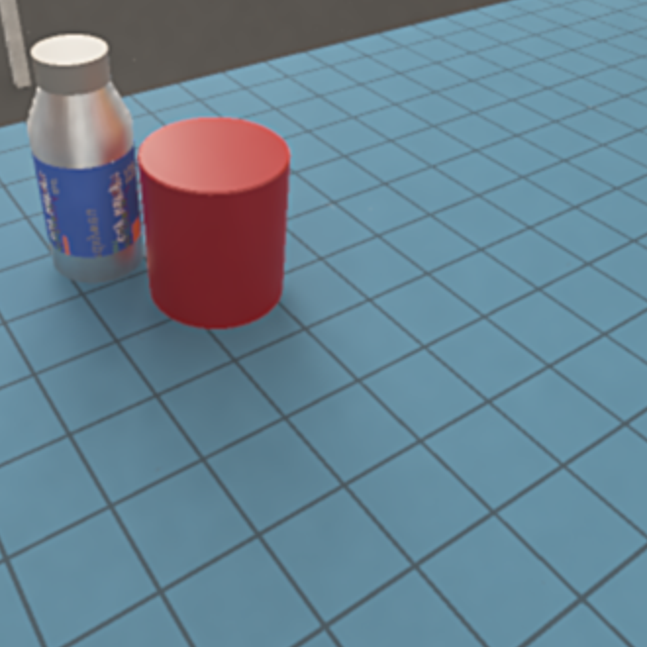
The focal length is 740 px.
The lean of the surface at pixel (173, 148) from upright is 90 deg.
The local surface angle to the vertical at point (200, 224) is 0 deg.
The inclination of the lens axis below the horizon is 42 deg.
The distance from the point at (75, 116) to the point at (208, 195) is 7 cm.
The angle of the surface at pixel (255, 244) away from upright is 0 deg.
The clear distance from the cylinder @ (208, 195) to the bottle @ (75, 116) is 1 cm.
